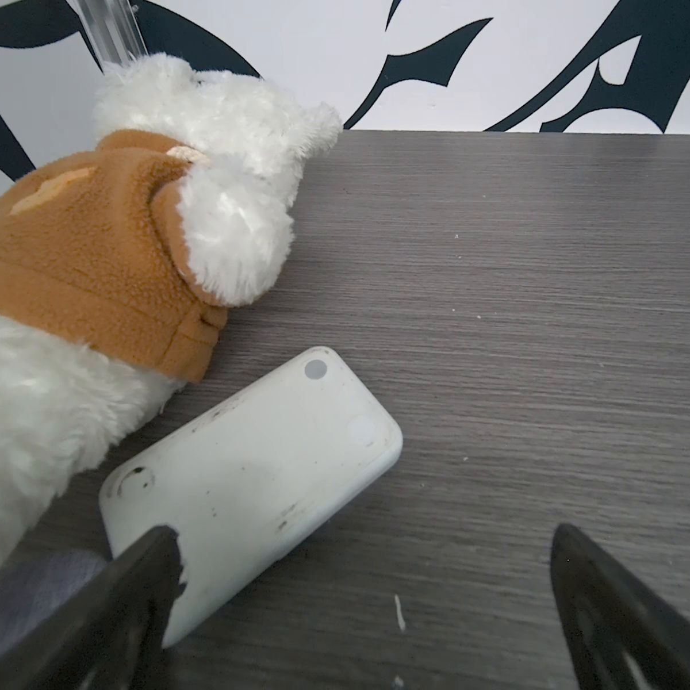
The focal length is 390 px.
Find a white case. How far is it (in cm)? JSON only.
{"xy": [250, 475], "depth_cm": 14.8}
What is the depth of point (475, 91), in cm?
37.9
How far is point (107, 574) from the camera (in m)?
0.075
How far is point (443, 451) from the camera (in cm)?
17.6
